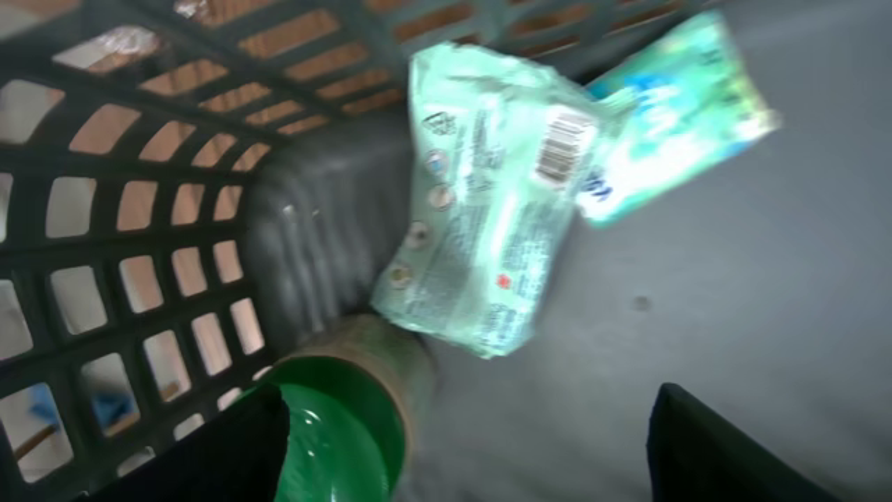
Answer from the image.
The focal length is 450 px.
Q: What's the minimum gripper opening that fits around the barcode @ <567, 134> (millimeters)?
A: 15 millimeters
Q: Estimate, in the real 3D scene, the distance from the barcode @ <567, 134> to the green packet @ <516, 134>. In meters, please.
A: 0.018 meters
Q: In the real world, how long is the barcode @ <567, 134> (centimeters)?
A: 2.7 centimeters
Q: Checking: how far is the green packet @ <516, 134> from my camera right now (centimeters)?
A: 16.0 centimeters
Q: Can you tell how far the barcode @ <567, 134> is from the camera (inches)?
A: 6.2 inches
